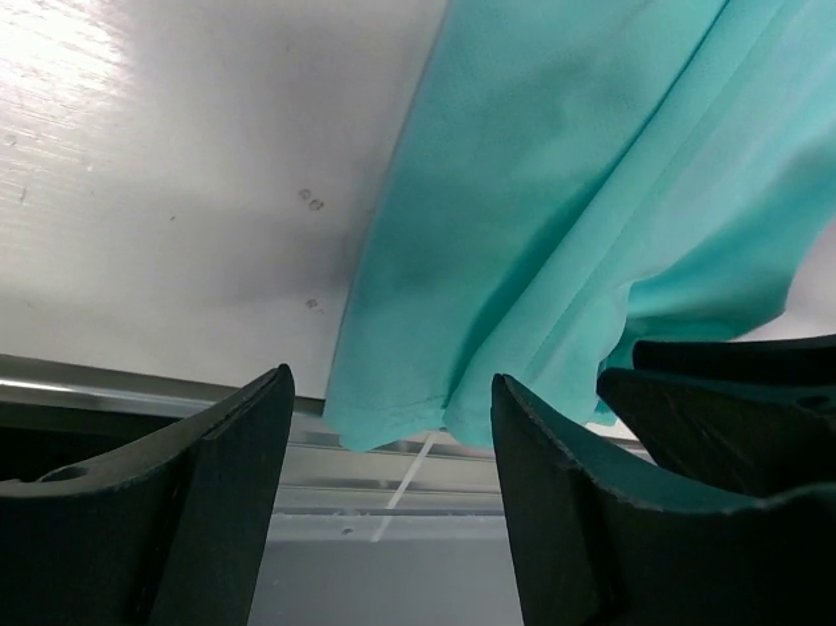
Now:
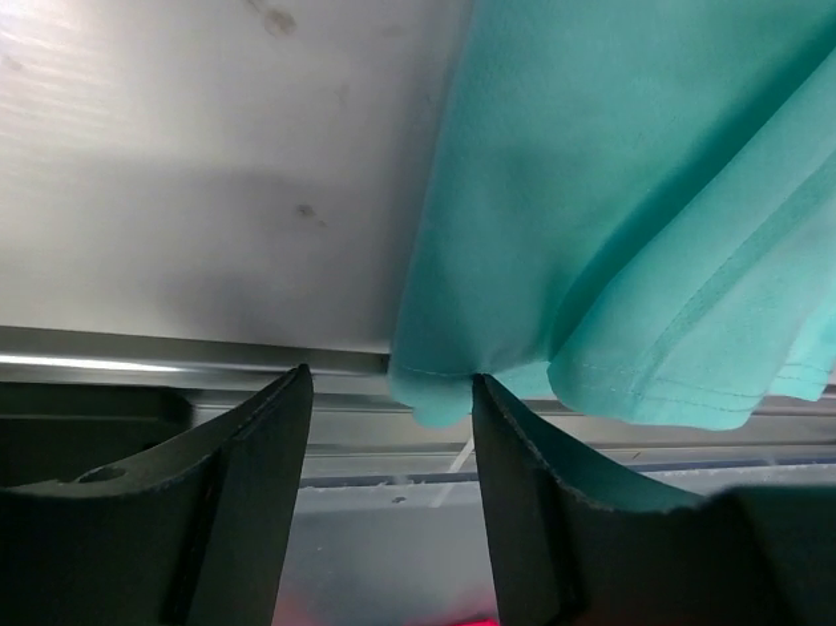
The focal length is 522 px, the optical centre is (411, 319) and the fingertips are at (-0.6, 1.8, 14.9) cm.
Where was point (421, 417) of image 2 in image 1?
[356, 449]
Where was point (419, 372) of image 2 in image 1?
[352, 409]
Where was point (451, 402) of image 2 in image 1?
[375, 435]
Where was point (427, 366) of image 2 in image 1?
[358, 403]
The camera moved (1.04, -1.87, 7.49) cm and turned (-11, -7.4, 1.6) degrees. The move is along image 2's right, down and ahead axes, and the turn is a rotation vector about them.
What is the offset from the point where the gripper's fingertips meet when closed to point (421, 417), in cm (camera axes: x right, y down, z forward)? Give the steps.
Same point in image 1: (356, 449)
Lens distortion: small
Without the rotation = (356, 449) rotated by (11, 7.4, -1.6) degrees = (427, 346)
Disparity in y = 346 - 417 = -71 px
Pixels from centre = 346 - 319 = 27 px
Depth = (focal length × move down - pixels from centre × move ahead) / disparity = (522 × (-1.87) - 27 × 7.49) / (-71) = (-976.14 - 202.23) / (-71) = -1178.37 / (-71) = 16.6 cm
Right of the camera = (x - centre x) × depth / focal length = (421 - 411) × 16.6 / 522 = 0.3 cm
Down from the camera = (y - centre y) × depth / focal length = (417 - 319) × 16.6 / 522 = 3.1 cm
From the fingertips = (right, down, depth) - fingertips = (0.3, 3.1, 16.6) - (-0.6, 1.8, 14.9) = (0.9, 1.3, 1.7) cm
Is that point where the fingertips would close? no
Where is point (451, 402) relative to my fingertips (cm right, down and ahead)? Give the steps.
Same point in image 1: (375, 435)
Lens distortion: small
Without the rotation = (375, 435) rotated by (11, 7.4, -1.6) degrees = (445, 333)
Disparity in y = 333 - 402 = -69 px
Pixels from centre = 333 - 319 = 14 px
Depth = (focal length × move down - pixels from centre × move ahead) / disparity = (522 × (-1.87) - 14 × 7.49) / (-69) = (-976.14 - 104.86) / (-69) = -1081 / (-69) = 15.7 cm
Right of the camera = (x - centre x) × depth / focal length = (451 - 411) × 15.7 / 522 = 1.2 cm
Down from the camera = (y - centre y) × depth / focal length = (402 - 319) × 15.7 / 522 = 2.5 cm
From the fingertips = (right, down, depth) - fingertips = (1.2, 2.5, 15.7) - (-0.6, 1.8, 14.9) = (1.8, 0.7, 0.8) cm
Is that point where the fingertips would close? maybe
